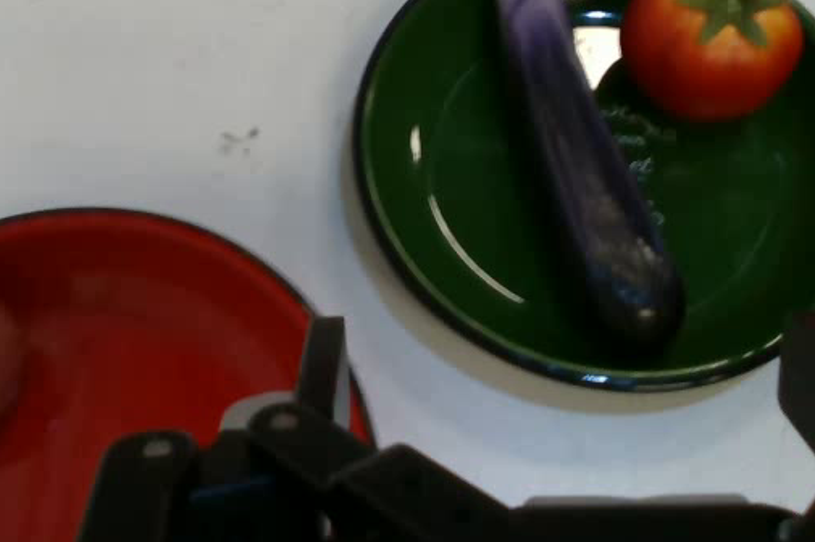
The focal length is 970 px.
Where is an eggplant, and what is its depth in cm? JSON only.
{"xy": [583, 150], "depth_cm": 41.0}
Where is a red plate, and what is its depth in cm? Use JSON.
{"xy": [136, 320], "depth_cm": 41.6}
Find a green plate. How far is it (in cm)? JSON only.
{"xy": [767, 223], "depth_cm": 43.6}
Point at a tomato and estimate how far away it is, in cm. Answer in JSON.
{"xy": [712, 31], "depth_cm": 41.1}
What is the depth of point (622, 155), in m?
0.414
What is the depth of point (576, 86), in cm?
42.5
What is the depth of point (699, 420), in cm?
40.0
